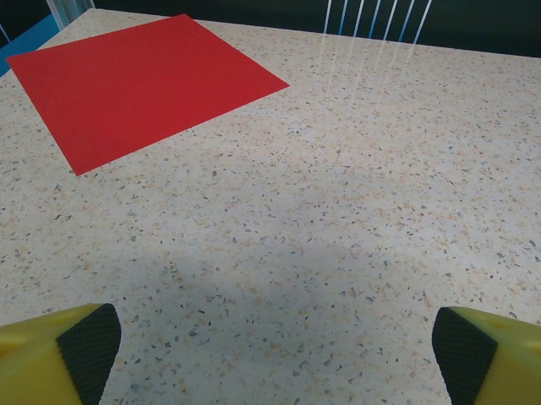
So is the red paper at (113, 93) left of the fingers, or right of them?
Left
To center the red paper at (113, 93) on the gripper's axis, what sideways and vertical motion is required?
Left by 14.4 centimeters / up by 2.7 centimeters
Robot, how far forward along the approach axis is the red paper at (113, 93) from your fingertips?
About 23.1 centimeters
